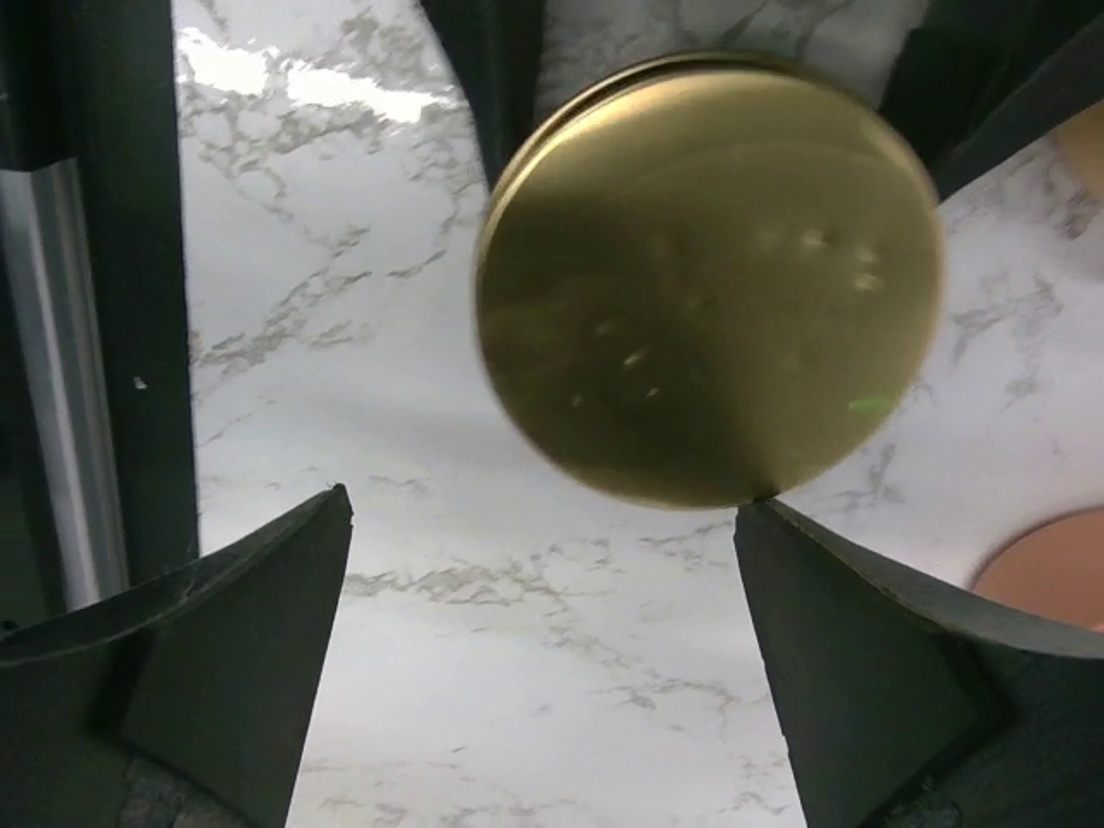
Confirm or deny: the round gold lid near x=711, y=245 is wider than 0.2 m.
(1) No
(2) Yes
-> 1
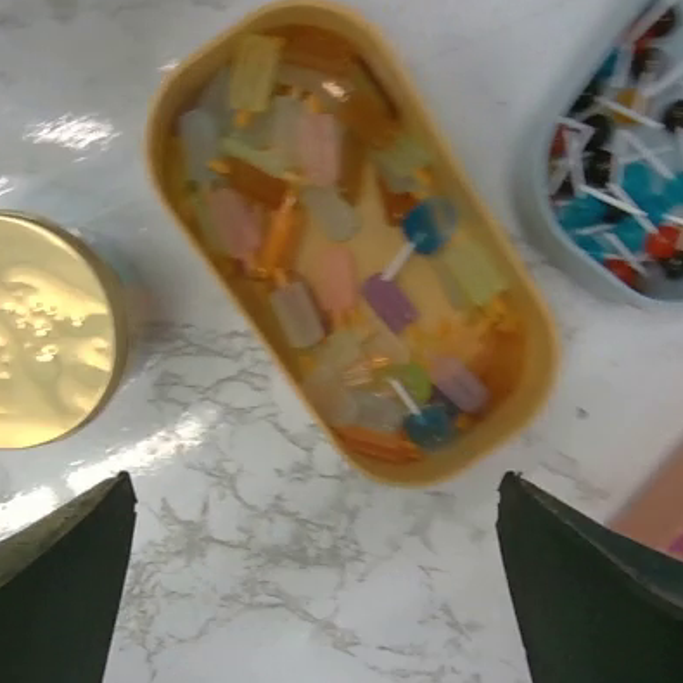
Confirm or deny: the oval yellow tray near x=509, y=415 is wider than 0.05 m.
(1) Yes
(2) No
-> 1
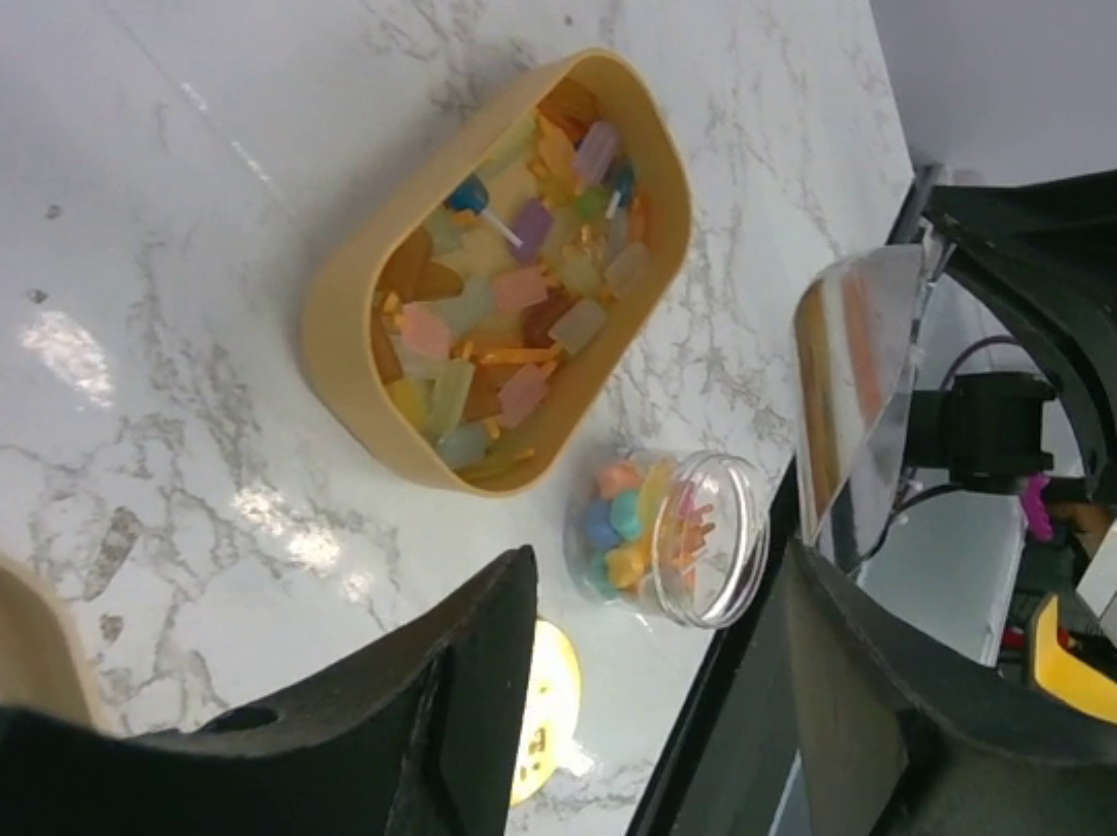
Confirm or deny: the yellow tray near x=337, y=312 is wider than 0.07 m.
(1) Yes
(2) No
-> 1
